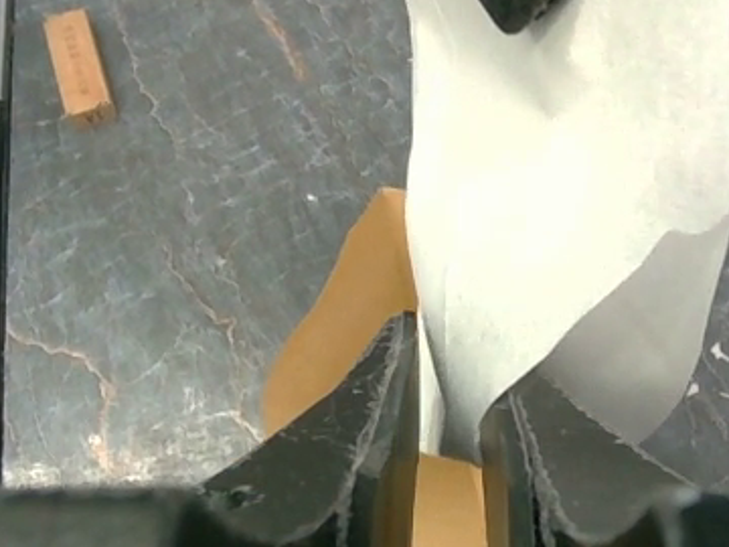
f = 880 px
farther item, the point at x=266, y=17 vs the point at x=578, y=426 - the point at x=266, y=17
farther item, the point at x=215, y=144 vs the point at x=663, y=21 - the point at x=215, y=144
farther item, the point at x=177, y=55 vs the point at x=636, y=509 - the point at x=177, y=55
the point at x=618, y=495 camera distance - 7.5 cm
